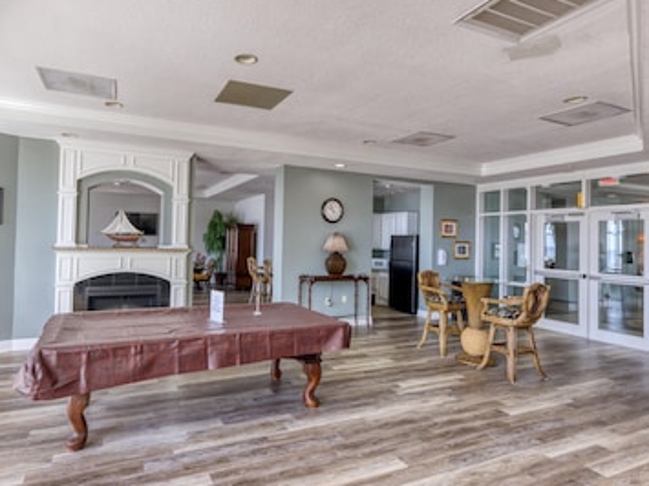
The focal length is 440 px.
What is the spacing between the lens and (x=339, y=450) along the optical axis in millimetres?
2892

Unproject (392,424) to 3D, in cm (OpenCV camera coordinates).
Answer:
(48, 133, 333)

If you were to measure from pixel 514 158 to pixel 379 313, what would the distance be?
3.53m

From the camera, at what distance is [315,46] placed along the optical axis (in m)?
2.96

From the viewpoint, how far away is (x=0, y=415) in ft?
10.3

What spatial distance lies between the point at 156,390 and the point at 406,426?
7.00 feet

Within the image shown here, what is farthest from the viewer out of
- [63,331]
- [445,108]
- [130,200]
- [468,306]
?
[130,200]

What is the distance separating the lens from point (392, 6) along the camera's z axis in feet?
8.08

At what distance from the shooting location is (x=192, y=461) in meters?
2.65

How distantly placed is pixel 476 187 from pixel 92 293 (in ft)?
22.2

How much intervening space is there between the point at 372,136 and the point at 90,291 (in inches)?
159

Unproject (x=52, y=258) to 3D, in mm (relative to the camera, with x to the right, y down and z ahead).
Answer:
(-3300, 180, 5051)

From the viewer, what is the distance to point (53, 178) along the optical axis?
16.5 feet

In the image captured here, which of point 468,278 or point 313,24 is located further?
point 468,278

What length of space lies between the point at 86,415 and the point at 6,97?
3088mm

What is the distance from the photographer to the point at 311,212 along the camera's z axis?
692cm

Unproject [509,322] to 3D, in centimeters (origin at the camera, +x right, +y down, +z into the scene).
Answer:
(183, 79, 464)

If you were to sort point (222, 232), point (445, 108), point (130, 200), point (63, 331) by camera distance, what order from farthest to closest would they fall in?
point (222, 232)
point (130, 200)
point (445, 108)
point (63, 331)

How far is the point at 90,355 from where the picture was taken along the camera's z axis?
253cm

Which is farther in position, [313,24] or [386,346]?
[386,346]

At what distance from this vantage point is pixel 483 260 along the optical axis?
8401 millimetres

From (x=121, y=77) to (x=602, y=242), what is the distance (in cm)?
662

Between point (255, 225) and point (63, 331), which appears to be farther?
point (255, 225)
